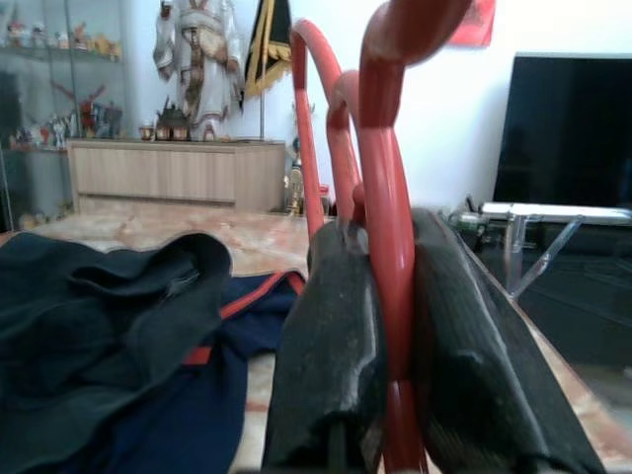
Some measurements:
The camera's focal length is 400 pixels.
### how far is the spot at (79, 356) from the spot at (204, 364) in real life
Use m.
0.086 m.

### Give the depth of the spot at (398, 436) relative to the camera. Use m.
0.068 m.

### Out of the spot at (36, 428) and the spot at (79, 356), which one is the farther away?
The spot at (79, 356).

### How far is the spot at (24, 269) from where the picture was taken? Use m.
0.319 m.

